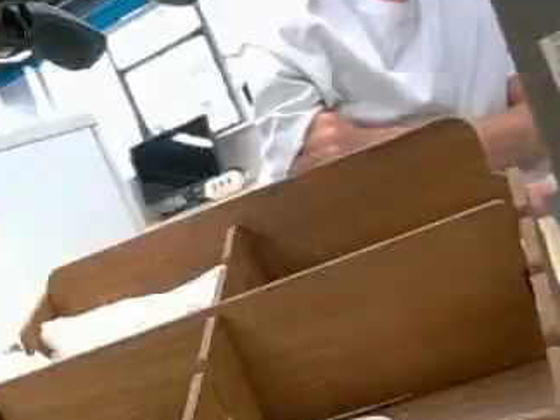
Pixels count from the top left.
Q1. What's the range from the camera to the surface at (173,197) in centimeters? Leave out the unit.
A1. 301.9

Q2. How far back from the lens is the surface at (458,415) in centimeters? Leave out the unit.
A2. 23.3

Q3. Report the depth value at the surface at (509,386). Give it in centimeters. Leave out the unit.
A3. 24.0

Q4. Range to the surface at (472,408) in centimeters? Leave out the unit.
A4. 23.3

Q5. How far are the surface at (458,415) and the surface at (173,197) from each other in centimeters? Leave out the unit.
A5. 283.2

